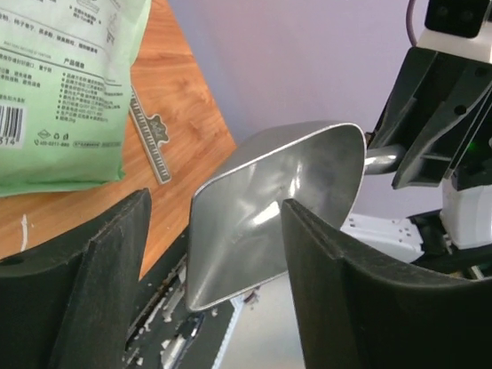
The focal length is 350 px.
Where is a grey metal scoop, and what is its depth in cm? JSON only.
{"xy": [310, 162], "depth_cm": 21.2}
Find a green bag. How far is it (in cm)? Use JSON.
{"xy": [35, 24], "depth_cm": 24.3}
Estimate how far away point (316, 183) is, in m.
0.22
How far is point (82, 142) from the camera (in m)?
0.30
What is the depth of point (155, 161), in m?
0.48
